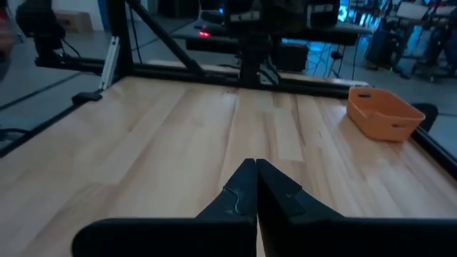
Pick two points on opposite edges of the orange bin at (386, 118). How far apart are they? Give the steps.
Actual span ≈ 15.3 cm
Edges: (349, 94), (410, 135)
Span in the image = sqrt((410 - 349)^2 + (135 - 94)^2) = 73 px
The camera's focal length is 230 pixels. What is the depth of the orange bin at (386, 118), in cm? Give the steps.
Depth = focal length * actual span / span in the image = 230 * 15.3 / 73 = 48.2 cm
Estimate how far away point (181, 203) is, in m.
0.303
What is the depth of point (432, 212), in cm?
32.0
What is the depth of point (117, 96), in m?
0.557
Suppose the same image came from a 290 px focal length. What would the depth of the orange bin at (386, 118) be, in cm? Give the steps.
Depth = focal length * actual span / span in the image = 290 * 15.3 / 73 = 60.8 cm
